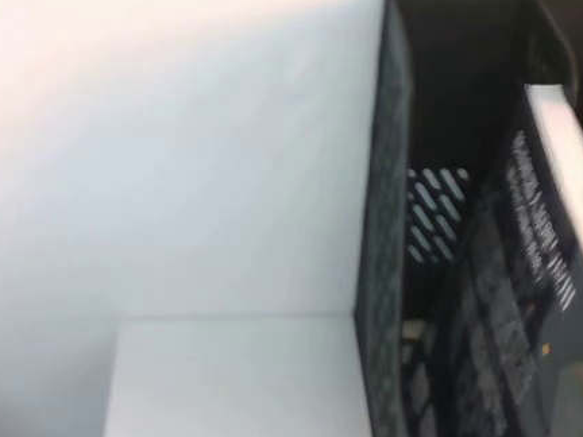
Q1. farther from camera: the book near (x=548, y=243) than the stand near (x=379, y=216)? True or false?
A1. False

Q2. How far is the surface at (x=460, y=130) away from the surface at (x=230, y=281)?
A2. The distance is about 20.2 centimetres.

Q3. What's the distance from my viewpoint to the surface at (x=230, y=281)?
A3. Somewhere near 59.3 centimetres.

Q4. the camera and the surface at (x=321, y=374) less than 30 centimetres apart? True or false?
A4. False

